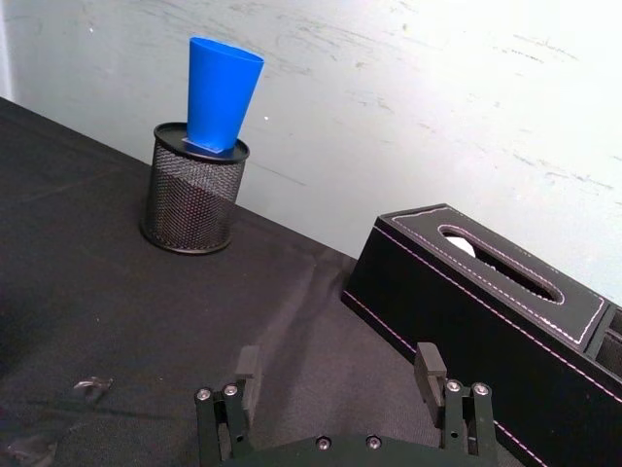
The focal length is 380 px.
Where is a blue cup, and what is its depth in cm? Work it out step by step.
Pixel: (225, 72)
Opposite edges: (189, 87), (247, 106)
Size in pixels = sqrt((247 - 189)^2 + (106 - 87)^2) = 61 px
Real size: about 5.0 cm
Distance = focal length * real size / size in pixels = 380 * 5.0 / 61 = 31.1 cm
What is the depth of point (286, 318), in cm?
32.4
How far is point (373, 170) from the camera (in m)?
0.663
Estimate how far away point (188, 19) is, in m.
0.678
